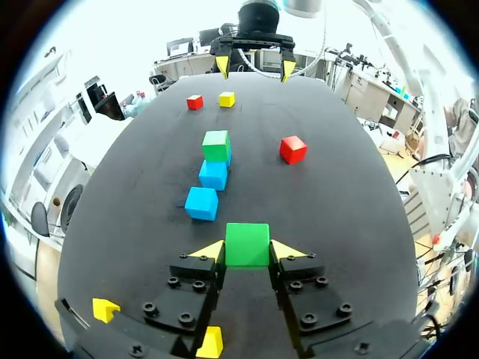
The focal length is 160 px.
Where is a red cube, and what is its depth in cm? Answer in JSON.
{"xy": [293, 149], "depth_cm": 22.1}
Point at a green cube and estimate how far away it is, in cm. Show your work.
Position in the image: (247, 239)
Edges: (225, 244), (269, 244)
Size in the image = 269 - 225 = 44 px
Actual size ≈ 2.9 cm
Distance from the camera = focal length × actual size / size in the image = 160 × 2.9 / 44 = 10.5 cm
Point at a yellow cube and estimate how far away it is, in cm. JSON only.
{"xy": [227, 97], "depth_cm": 34.2}
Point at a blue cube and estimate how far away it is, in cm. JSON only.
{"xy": [202, 201], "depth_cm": 17.3}
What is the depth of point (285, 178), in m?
0.227
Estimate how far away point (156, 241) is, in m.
0.169
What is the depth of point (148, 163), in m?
0.252
